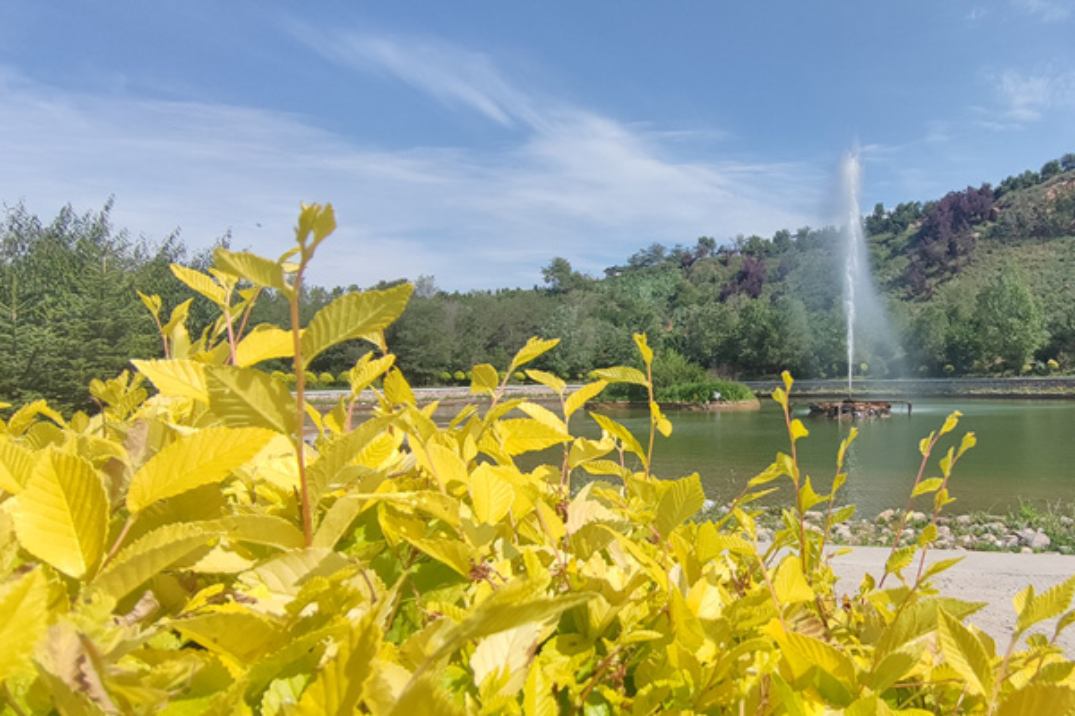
For this image, determine the depth of the leaf @ x=194, y=462. A rough figure will do.
About 35 centimetres.

how long the leaf @ x=194, y=462 in real life
A rough figure will do.
About 7 centimetres.

At what distance from the camera does the stem @ x=300, y=407 appear? A rough figure will do.
About 35 centimetres.

